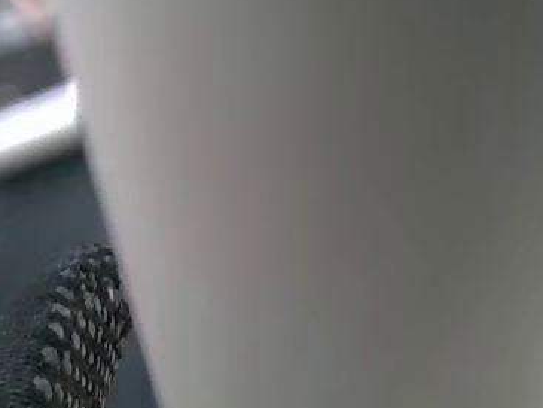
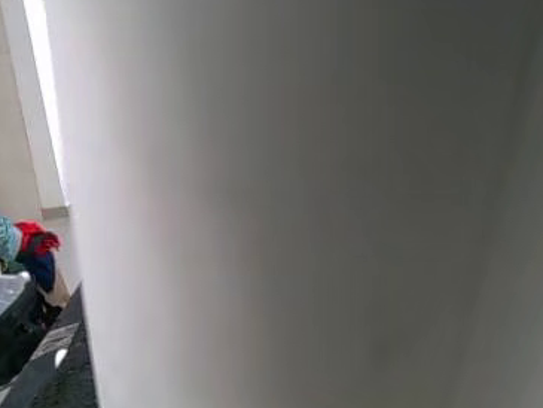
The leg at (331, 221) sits 4.2 centimeters from the camera.
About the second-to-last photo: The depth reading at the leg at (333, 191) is 4.8 centimeters.
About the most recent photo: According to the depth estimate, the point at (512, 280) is 4.5 centimeters from the camera.
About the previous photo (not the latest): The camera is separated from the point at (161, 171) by 5.1 centimeters.
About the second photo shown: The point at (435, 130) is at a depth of 4.0 centimeters.
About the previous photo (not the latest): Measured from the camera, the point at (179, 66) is 4.7 centimeters away.
